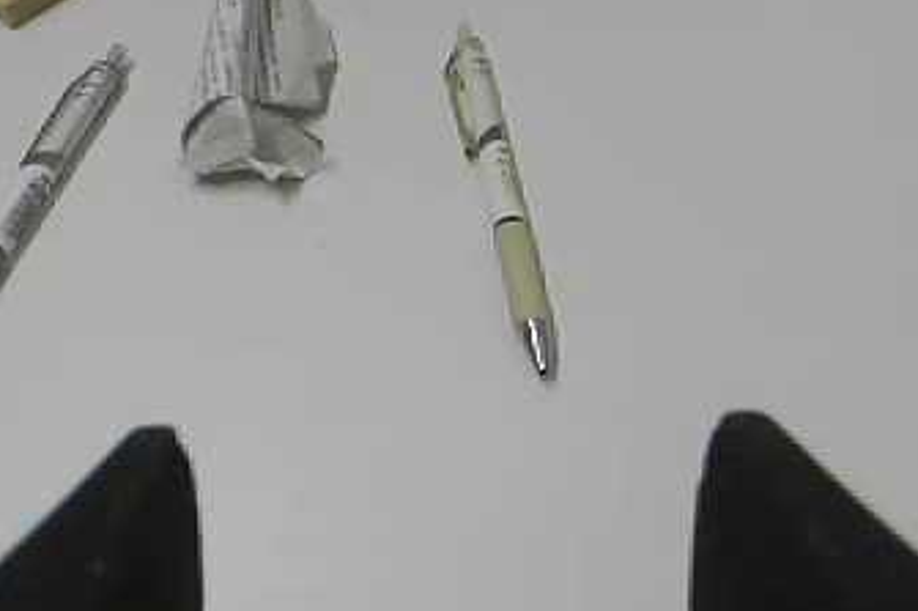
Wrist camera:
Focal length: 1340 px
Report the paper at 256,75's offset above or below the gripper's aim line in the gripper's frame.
Down 2.3 inches
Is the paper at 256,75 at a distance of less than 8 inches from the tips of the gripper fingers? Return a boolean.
False
